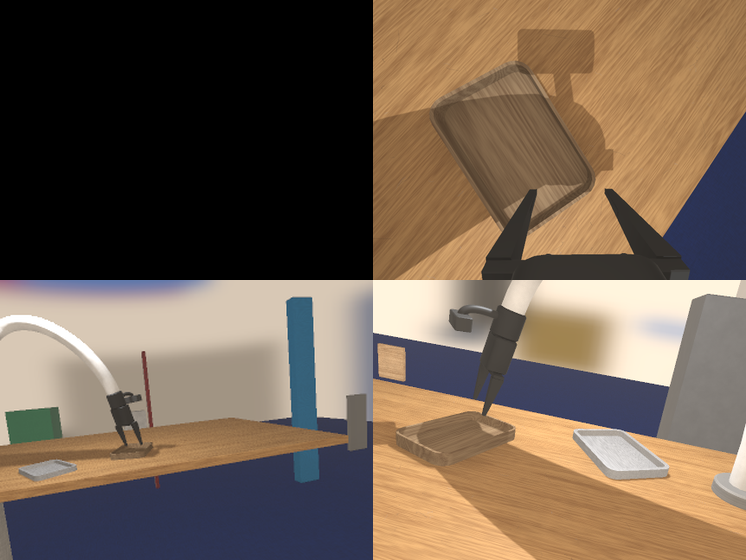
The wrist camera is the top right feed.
The tray at 513,144 is at a depth of 7.2 in.
distance from the tray at 513,144 to the spot at 403,36 is roughly 7.5 in
Of the spot at 699,225 and the spot at 471,217, the one in front from the camera's view is the spot at 471,217.
distance from the spot at 644,56 to the spot at 699,225 is roughly 47.8 in
The actual distance between the spot at 745,195 and the spot at 531,236 is close to 58.6 in.
Of the spot at 745,195 and the spot at 531,236, the more remote from the camera is the spot at 745,195.
From the viewpoint of this photo, the spot at 644,56 is 8.3 in away.
